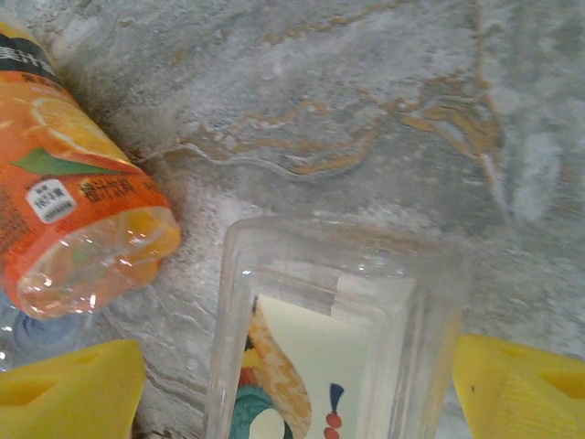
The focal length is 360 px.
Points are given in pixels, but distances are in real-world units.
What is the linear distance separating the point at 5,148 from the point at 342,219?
119mm

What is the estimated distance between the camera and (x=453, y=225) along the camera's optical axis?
0.373 ft

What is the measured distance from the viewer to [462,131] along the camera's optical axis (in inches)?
4.38

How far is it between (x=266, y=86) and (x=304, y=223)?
5.6 cm

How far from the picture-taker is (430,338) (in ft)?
0.365

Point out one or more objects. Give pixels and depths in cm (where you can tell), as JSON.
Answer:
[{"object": "cream label", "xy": [338, 329]}, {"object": "orange-filled bottle", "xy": [73, 210], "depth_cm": 11.1}]

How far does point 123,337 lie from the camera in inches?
7.16

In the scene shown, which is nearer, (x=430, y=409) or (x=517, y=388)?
(x=517, y=388)

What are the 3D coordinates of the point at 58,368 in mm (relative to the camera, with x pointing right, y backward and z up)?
(-49, -74, -31)

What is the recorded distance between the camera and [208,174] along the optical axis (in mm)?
154

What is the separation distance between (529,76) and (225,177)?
4.38 inches

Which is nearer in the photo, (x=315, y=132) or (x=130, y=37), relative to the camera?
(x=315, y=132)

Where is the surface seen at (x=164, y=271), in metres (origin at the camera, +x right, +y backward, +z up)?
(-0.061, -0.167, -0.024)

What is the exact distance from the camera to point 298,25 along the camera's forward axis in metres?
0.133

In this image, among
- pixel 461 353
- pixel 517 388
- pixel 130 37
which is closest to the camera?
pixel 517 388

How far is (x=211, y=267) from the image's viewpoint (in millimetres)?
156

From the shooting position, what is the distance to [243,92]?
145 millimetres

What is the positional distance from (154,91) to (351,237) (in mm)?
115
